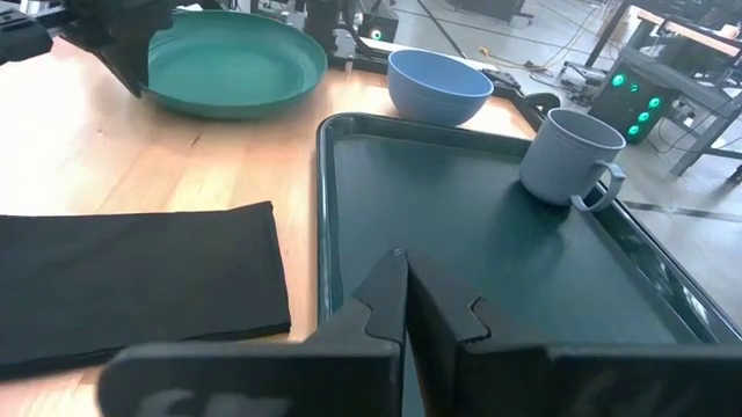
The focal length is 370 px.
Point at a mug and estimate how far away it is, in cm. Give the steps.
Position in the image: (577, 144)
Edge pixels: (533, 141), (620, 185)
Span in the image = √((620 - 533)² + (185 - 141)²) = 97 px
True span ≈ 10.2 cm
Depth = focal length × true span / span in the image = 370 × 10.2 / 97 = 38.9 cm
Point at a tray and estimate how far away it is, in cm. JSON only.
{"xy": [423, 192], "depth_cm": 40.6}
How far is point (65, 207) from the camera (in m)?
0.283
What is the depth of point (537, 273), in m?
0.345
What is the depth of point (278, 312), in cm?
25.2
